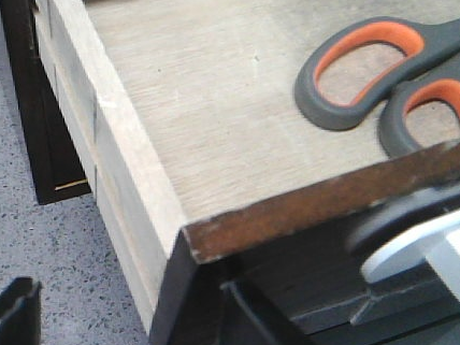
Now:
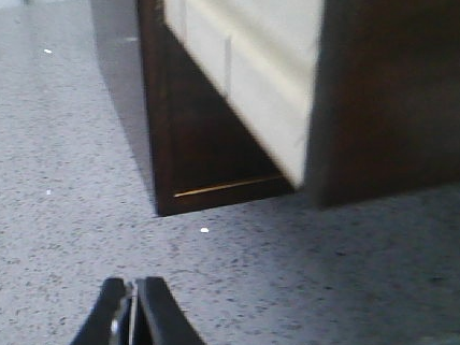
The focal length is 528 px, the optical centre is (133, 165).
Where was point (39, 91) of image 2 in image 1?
out of view
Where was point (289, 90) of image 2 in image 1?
[140, 278]
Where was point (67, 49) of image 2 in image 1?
out of view
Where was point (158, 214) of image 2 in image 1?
[39, 202]
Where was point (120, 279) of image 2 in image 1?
on the gripper
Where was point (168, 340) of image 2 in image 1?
on the gripper
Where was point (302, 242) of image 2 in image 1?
hidden
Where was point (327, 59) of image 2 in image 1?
[164, 303]
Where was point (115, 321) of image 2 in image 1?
on the gripper
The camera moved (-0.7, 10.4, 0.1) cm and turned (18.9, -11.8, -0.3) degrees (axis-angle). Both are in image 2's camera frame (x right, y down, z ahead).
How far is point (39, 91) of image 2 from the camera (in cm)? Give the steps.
Same point in image 1: out of view, so can't triangulate
Depth: about 48.7 cm
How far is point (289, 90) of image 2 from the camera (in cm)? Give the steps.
Same point in image 1: (140, 278)
Lens distortion: small
With the camera's turn undone = (140, 278) rotated by (-18.9, 11.8, 0.3) degrees = (260, 489)
Disparity in y = 489 - 90 = 399 px
Pixels from centre = 489 - 165 = 324 px
Depth = (focal length * move down - pixels from centre * move ahead) / disparity = (528 * 10.4 - 324 * 0.1) / 399 = (5491.2 - 32.4) / 399 = 5458.8 / 399 = 13.7 cm
